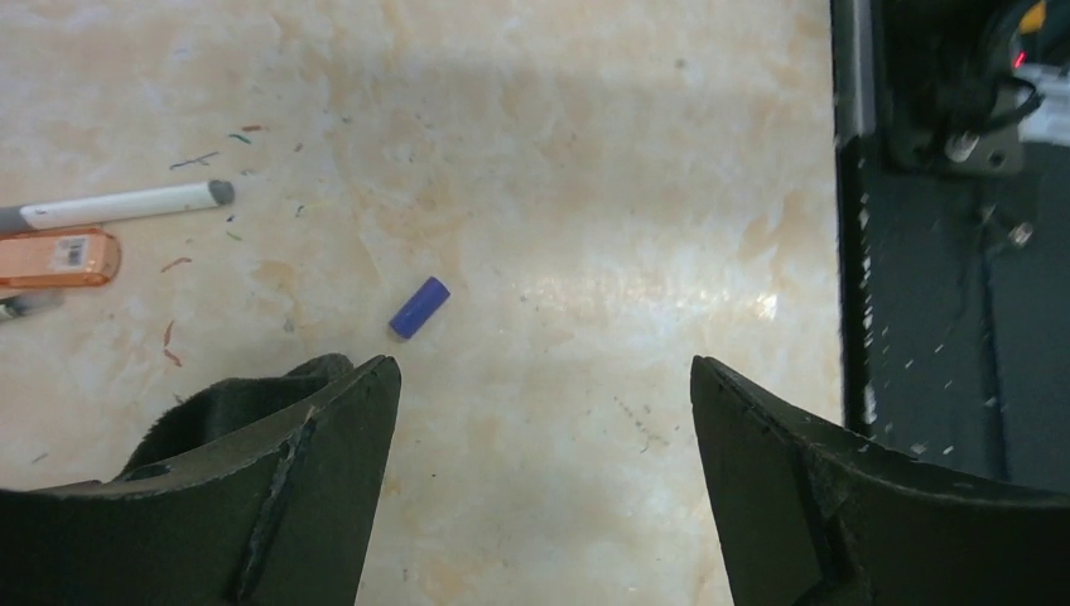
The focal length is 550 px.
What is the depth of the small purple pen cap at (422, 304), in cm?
25.9
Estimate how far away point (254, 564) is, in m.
0.08
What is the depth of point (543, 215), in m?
0.27
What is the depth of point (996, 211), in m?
0.28
